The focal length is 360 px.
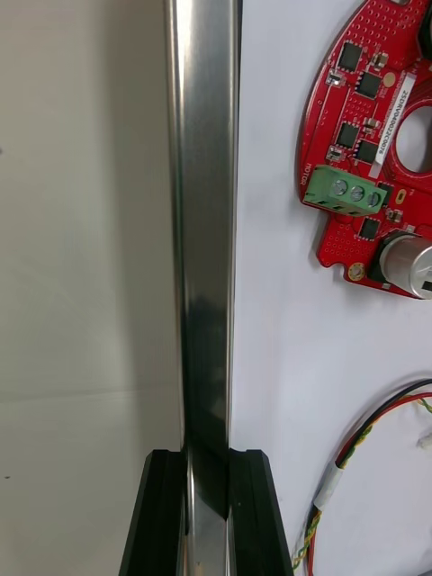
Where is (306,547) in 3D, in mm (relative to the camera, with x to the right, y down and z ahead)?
(55, 147, 198)

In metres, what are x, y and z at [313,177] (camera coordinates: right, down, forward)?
(0.036, -0.037, 0.121)

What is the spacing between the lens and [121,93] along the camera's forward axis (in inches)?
3.97

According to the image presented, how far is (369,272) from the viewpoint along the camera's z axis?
5.56 inches

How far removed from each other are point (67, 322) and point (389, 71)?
0.447 ft

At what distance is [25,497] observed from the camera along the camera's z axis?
0.472 feet

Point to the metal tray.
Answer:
(203, 180)

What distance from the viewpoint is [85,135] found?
103 mm

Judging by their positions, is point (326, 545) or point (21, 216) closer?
point (21, 216)

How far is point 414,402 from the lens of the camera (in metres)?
0.18

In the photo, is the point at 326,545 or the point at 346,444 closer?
the point at 346,444

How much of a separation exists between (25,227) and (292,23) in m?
0.10

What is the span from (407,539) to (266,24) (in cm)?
28.4

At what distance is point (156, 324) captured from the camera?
12.9 cm

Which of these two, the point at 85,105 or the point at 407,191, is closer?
the point at 85,105

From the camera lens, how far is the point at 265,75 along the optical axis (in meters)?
0.11

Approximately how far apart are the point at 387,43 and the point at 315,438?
0.16 m

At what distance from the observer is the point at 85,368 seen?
0.419 feet
